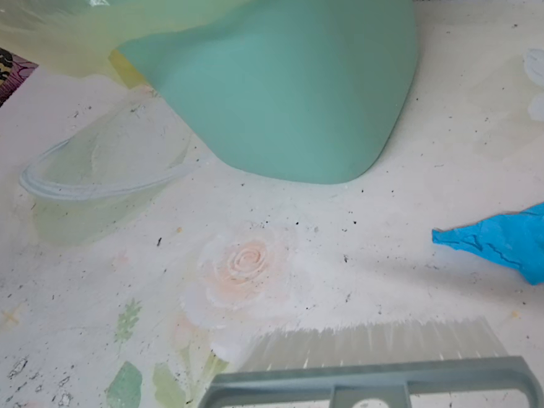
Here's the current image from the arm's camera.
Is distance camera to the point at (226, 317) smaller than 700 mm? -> Yes
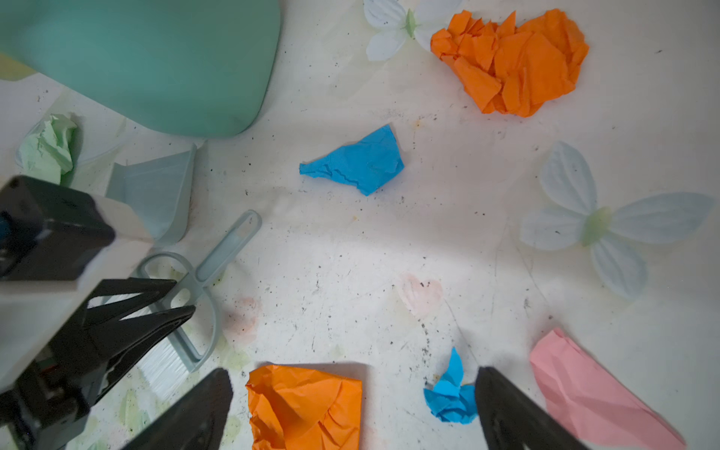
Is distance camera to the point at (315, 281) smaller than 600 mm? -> Yes
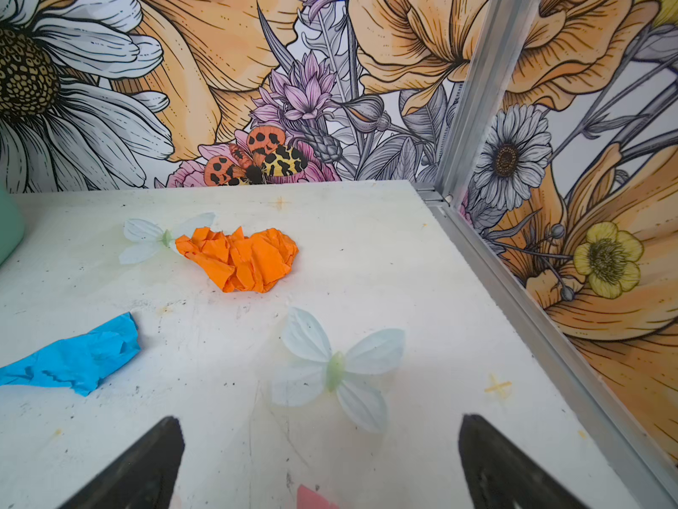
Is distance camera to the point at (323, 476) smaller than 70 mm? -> No
